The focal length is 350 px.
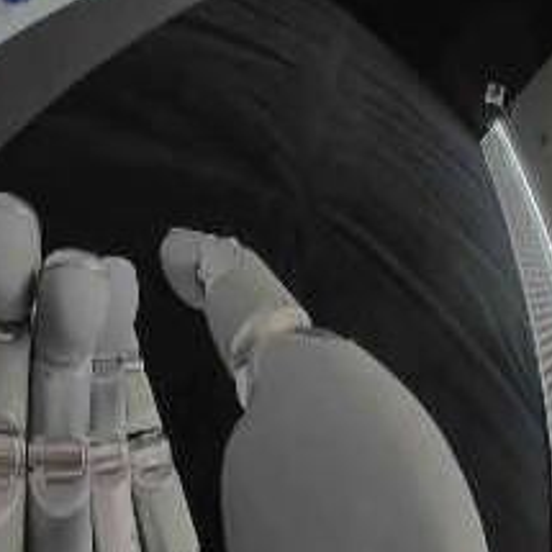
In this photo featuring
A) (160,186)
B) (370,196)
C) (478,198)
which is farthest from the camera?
(478,198)

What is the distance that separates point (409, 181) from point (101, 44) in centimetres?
145.0

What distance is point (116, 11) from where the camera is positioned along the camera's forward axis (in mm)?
395

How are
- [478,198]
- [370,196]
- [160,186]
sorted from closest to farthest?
[160,186], [370,196], [478,198]

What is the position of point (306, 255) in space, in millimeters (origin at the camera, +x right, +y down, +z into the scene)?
(88, -48, 999)

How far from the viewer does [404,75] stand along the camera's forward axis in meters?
2.49

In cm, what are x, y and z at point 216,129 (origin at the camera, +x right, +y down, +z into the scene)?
(-17.9, -38.7, 110.6)

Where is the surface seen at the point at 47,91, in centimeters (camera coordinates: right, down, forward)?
(-25.0, -18.7, 33.2)

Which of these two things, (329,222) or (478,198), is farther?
(478,198)

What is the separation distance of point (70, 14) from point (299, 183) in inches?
35.01

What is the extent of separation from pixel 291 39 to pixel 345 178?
86.3cm

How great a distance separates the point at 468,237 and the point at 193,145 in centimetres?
138.5

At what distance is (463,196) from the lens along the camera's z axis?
1.91 m

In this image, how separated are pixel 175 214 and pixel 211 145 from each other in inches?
11.07

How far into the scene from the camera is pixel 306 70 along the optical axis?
1639 mm

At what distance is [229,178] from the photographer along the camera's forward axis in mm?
1018

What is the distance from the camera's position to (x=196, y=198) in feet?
3.04

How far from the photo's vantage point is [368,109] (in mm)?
1765

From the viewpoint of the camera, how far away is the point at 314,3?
7.488 ft

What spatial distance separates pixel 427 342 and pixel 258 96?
3.045 ft

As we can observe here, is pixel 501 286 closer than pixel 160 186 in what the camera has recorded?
No

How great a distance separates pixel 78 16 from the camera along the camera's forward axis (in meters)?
0.32
